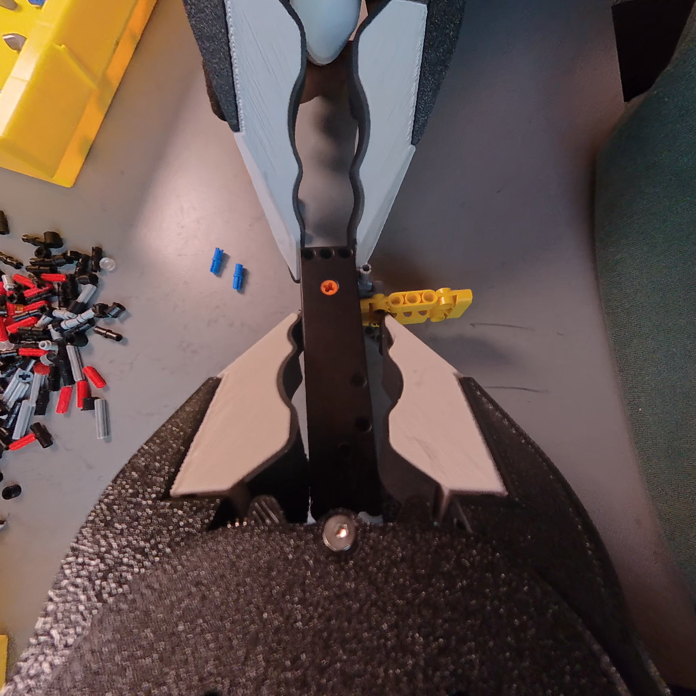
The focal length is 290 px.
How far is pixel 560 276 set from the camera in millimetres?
178

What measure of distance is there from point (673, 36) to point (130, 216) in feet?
1.51

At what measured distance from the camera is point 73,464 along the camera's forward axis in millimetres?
176

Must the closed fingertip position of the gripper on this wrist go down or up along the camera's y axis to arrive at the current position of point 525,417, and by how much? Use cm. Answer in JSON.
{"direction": "down", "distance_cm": 5.5}

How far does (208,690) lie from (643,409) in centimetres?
20.8

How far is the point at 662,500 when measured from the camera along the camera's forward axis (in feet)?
0.49

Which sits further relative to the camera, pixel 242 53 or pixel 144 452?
pixel 242 53

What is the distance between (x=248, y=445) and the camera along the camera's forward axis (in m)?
0.07

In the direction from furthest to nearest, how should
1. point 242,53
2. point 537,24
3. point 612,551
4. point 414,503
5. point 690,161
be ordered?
point 537,24
point 612,551
point 690,161
point 242,53
point 414,503

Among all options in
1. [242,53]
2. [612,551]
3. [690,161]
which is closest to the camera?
[242,53]

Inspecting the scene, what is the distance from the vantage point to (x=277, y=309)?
18.3cm

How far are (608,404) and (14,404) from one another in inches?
13.95

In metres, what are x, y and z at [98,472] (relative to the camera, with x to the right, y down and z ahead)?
(-0.150, 0.074, 0.175)

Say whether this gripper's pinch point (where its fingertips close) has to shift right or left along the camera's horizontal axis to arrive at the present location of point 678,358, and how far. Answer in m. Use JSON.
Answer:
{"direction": "right", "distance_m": 0.157}

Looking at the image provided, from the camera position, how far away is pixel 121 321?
186 mm

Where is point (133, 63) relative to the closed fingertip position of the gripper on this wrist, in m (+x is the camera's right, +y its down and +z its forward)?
(-0.152, -0.187, 0.054)

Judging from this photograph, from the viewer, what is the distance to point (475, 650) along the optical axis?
0.04 m

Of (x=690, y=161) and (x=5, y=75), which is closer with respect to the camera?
(x=690, y=161)

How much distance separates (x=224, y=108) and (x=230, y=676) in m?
0.15

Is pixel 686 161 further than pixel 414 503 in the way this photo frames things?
Yes

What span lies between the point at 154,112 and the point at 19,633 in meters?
0.33

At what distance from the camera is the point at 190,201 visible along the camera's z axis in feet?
0.64

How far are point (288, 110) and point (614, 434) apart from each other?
0.23m

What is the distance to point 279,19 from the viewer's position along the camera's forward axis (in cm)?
10.0

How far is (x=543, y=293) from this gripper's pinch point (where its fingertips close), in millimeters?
123

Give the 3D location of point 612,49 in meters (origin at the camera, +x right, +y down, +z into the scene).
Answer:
(0.175, -0.197, 0.193)

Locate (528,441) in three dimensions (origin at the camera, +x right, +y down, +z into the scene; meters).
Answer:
(0.046, 0.024, 0.074)
